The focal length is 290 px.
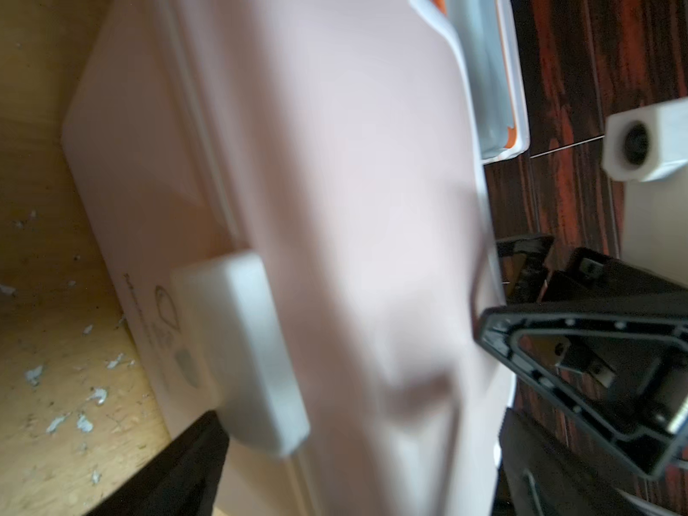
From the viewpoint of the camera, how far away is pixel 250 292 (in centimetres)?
6.7

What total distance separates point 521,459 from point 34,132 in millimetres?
222

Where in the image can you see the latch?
(243,353)

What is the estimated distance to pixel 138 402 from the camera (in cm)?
15.9

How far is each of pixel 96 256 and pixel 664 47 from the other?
29.00 inches

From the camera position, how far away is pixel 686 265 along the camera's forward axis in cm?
12.0

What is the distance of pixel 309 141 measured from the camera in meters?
0.063

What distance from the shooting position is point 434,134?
9.7cm

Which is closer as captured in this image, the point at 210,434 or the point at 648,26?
the point at 210,434

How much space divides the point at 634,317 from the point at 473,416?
7.4 centimetres

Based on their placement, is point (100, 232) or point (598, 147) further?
point (598, 147)

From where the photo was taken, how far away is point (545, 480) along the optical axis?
0.064 m

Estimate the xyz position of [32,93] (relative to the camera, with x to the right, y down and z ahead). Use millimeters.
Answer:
(-143, -71, 142)

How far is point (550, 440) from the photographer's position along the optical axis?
69mm

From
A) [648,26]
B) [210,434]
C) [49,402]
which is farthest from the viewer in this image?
[648,26]

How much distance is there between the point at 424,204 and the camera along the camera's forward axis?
0.288ft

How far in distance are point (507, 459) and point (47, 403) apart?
0.185m

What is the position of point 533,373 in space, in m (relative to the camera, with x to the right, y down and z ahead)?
(0.082, 0.047, 0.120)
